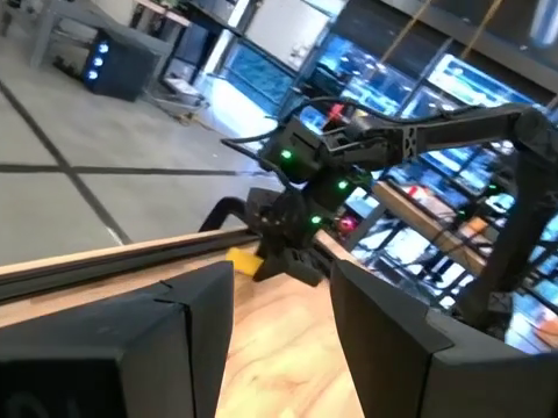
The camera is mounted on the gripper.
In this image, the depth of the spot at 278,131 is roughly 47 cm.
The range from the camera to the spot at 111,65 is 303 cm.
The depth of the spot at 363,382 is 8 cm.
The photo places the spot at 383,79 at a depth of 446 cm.
